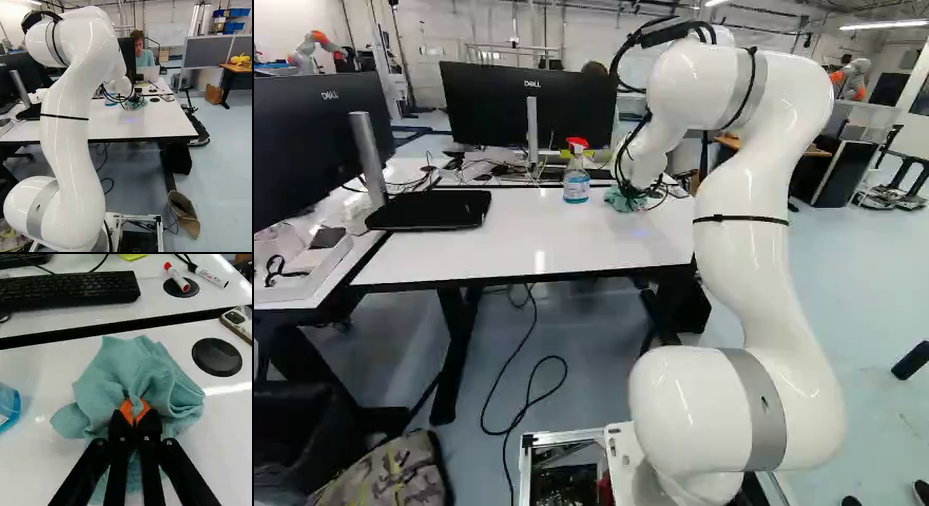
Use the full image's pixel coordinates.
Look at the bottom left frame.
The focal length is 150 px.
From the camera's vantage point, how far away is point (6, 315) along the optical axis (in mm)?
328

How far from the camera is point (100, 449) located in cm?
11.9

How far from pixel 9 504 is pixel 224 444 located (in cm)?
28.2

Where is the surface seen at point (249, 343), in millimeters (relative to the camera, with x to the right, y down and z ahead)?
(242, -71, 272)

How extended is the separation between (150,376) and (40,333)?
0.881 feet

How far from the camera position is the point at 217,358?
0.26 metres

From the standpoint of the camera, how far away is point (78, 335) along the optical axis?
31.3 cm

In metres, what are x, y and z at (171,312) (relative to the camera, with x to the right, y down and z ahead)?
(0.101, -0.150, 0.321)

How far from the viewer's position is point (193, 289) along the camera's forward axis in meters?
0.35

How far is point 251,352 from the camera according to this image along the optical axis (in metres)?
0.26

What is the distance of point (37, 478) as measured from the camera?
0.619 feet

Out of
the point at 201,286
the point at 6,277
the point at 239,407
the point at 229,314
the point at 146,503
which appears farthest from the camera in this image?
the point at 6,277

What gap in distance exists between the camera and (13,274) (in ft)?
1.40

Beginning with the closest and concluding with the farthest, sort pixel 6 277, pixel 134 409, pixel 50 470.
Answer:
pixel 134 409 < pixel 50 470 < pixel 6 277

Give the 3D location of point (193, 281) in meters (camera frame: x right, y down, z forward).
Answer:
(0.177, -0.256, 0.370)

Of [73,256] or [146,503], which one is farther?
[73,256]

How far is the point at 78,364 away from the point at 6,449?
0.16m

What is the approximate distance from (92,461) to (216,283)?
0.47 m

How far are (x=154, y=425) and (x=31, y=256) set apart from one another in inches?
23.74

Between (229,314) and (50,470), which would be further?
(229,314)

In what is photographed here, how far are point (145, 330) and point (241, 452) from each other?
259 millimetres

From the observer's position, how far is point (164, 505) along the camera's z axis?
81 millimetres
